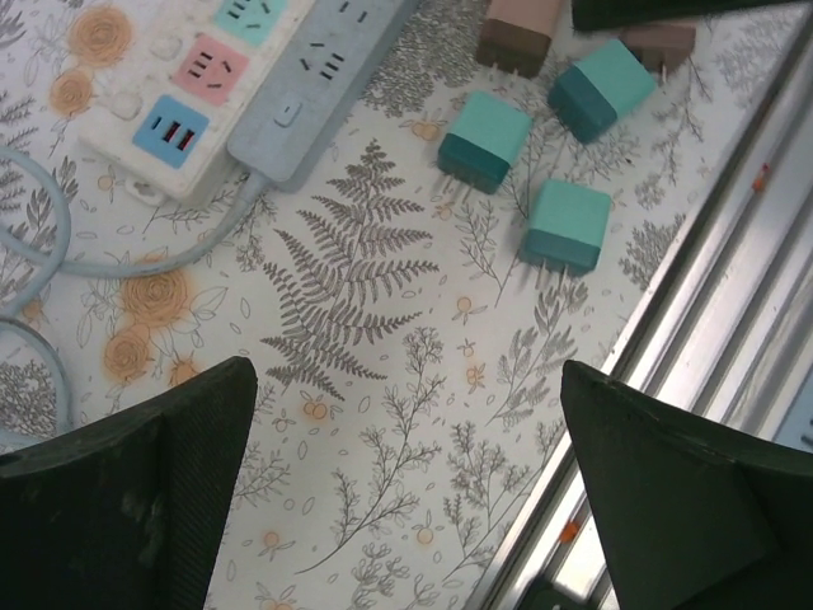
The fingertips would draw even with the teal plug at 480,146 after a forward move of 168 millimetres.
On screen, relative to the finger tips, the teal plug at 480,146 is higher.
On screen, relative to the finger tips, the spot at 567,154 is higher.
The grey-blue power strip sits 209 millimetres from the gripper's fingertips.
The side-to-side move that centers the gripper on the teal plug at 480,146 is 41 millimetres to the right.
